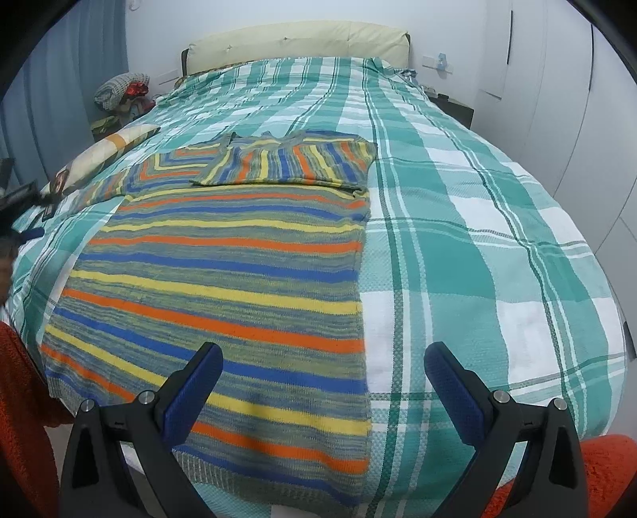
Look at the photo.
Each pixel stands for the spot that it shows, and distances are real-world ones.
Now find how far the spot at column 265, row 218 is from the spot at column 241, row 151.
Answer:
roughly 20.4 centimetres
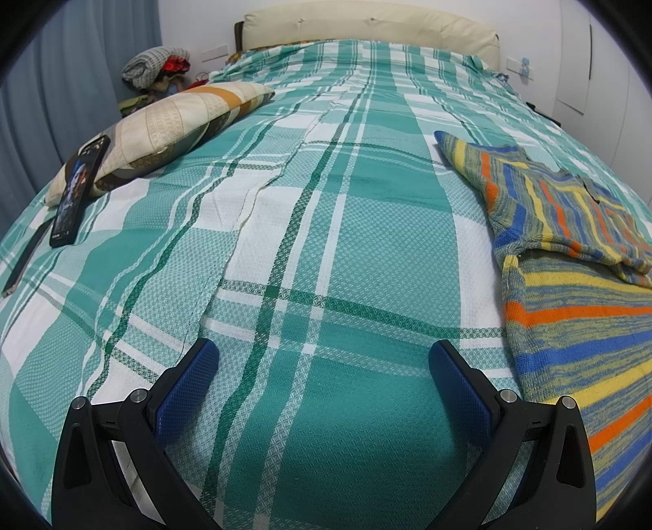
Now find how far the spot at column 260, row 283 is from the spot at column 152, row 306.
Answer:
roughly 5.8 centimetres
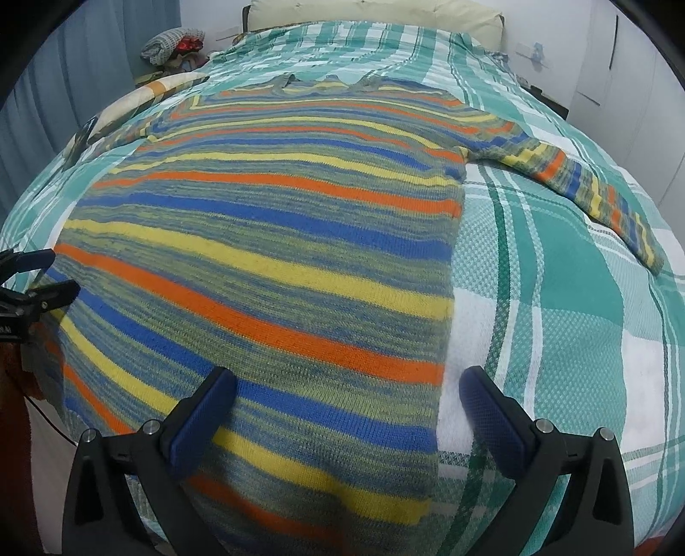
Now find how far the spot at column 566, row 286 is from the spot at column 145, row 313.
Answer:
roughly 21.7 centimetres
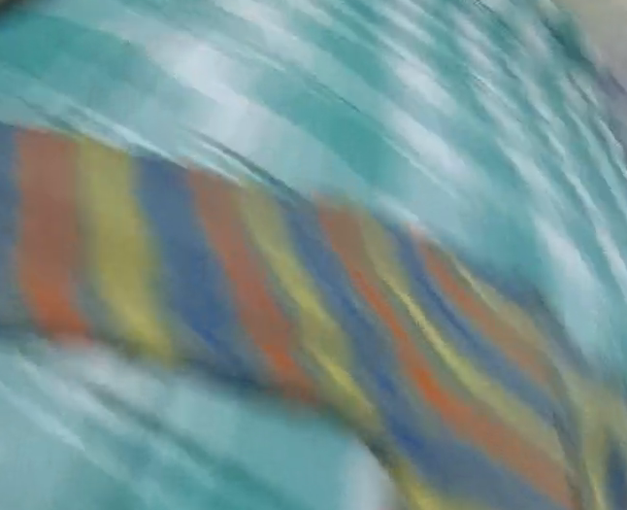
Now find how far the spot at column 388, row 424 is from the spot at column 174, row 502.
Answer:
roughly 10.9 centimetres
